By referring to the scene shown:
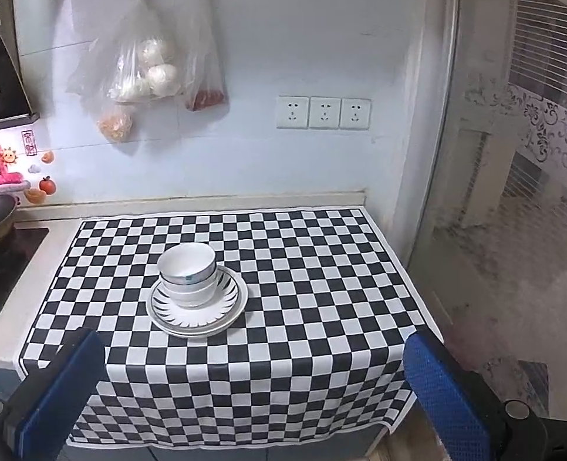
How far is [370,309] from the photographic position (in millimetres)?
684

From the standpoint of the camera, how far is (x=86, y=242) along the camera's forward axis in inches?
31.69

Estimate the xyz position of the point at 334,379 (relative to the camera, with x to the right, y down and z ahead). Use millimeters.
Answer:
(94, 265, 599)

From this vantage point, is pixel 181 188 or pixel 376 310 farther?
pixel 181 188

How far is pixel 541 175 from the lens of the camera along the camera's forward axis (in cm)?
46.7

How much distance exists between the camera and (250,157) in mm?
900

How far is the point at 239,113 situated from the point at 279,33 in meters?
0.22

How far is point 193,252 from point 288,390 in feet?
0.99

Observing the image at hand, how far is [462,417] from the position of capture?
7.8 centimetres

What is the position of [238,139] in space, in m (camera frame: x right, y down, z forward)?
(-0.110, -0.226, 0.867)

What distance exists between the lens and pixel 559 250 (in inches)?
17.22

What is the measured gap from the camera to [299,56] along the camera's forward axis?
30.24 inches

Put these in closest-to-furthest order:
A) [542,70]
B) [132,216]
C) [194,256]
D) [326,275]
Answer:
[542,70], [194,256], [326,275], [132,216]

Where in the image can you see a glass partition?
(549, 211)

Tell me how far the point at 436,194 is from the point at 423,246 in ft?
0.49

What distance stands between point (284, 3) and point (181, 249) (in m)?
0.58

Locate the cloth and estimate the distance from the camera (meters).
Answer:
(314, 287), 0.733 meters

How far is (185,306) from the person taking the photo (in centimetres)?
60.9
